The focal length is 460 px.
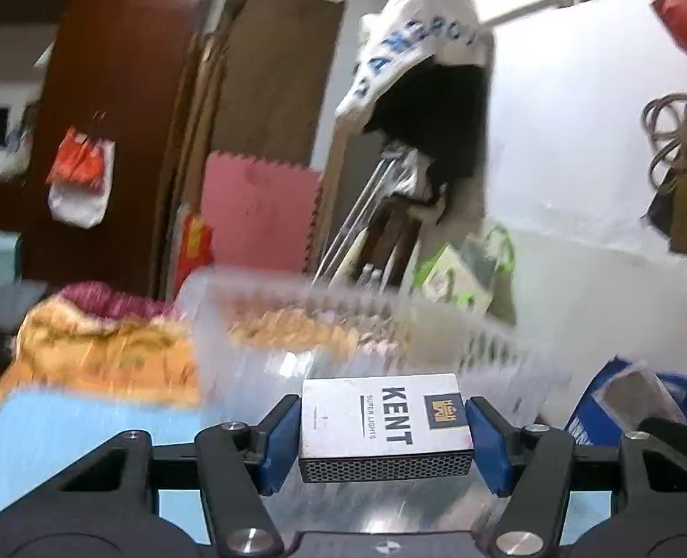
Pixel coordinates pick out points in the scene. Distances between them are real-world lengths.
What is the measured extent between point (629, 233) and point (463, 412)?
0.906 metres

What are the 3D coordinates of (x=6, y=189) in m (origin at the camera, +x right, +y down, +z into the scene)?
(-1.838, -0.507, 1.935)

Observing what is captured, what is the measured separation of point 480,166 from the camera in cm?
139.8

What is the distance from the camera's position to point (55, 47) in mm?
1835

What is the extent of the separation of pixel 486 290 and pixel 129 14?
222.4 cm

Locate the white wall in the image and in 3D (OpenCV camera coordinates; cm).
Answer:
[579,162], at (57.1, -29.3, 98.3)

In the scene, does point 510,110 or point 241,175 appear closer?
point 510,110

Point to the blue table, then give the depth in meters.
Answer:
[72,444], 0.286 meters

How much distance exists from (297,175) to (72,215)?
54.99 inches

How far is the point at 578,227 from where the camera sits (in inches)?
38.30

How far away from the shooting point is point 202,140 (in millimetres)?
2553

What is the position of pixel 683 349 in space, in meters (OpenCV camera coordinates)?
(0.619, 0.123, 0.658)

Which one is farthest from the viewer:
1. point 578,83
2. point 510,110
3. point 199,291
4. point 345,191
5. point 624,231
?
point 345,191

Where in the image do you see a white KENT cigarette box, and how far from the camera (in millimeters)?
(384,422), 130 millimeters

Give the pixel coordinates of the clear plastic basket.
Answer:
(274, 340)

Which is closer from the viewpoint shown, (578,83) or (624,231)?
(624,231)

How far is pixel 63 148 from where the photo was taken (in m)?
1.956

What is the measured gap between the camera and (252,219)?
278.0 cm

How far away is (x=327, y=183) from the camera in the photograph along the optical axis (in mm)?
2954

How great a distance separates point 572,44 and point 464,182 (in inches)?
23.54

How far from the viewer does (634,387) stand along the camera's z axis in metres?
0.216
